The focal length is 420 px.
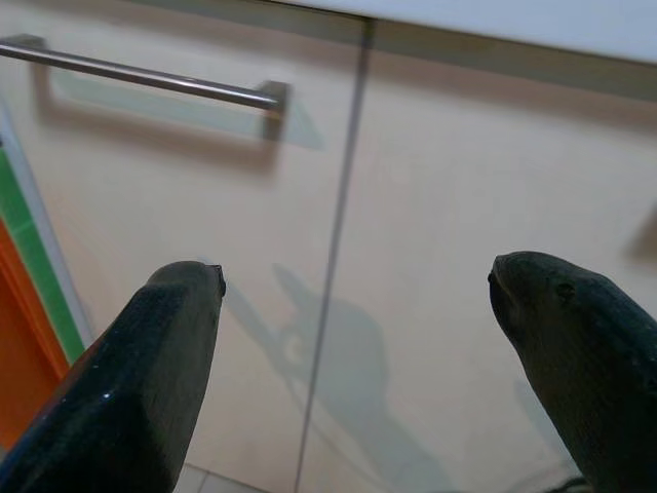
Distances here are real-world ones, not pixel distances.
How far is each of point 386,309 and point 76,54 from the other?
293 millimetres

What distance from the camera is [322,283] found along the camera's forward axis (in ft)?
1.136

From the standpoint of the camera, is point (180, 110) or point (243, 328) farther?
point (243, 328)

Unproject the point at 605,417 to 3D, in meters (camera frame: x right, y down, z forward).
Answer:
(0.045, 0.028, 0.066)

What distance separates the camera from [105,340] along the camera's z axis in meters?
0.063

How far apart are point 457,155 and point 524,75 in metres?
0.056

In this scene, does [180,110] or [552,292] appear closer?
[552,292]

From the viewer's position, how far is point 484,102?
0.232 metres

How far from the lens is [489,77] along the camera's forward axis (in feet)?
0.734

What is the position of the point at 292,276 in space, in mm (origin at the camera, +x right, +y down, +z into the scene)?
(-29, 30, 352)

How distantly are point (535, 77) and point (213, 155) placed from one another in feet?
0.698

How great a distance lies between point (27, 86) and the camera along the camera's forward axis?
1.045ft

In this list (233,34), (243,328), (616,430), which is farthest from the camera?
(243,328)

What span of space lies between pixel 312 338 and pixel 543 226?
0.221 meters

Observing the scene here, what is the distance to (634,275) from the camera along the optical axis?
26.3 centimetres

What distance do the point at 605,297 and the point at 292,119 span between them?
23.1cm

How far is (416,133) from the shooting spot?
0.835 ft

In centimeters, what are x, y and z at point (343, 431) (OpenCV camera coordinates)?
(1.9, 21.4, 46.5)

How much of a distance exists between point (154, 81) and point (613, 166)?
0.275m

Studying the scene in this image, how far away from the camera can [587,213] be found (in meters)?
0.250

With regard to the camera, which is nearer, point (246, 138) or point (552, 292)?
point (552, 292)

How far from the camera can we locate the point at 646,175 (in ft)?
0.751

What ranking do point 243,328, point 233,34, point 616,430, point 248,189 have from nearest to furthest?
point 616,430
point 233,34
point 248,189
point 243,328
